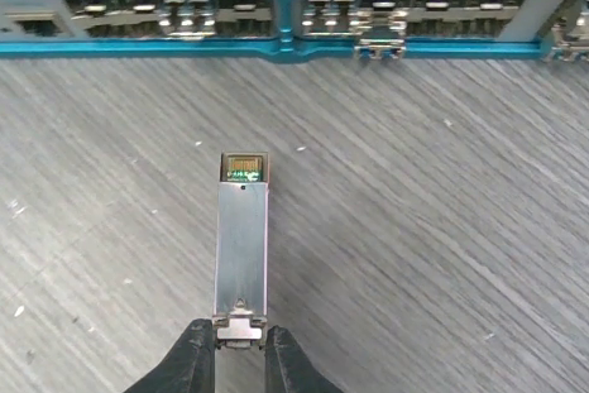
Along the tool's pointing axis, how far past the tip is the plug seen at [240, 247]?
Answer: 15 millimetres
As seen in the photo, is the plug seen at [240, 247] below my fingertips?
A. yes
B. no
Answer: B
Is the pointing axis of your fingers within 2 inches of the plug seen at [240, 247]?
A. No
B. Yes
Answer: B
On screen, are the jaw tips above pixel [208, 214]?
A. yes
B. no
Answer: B
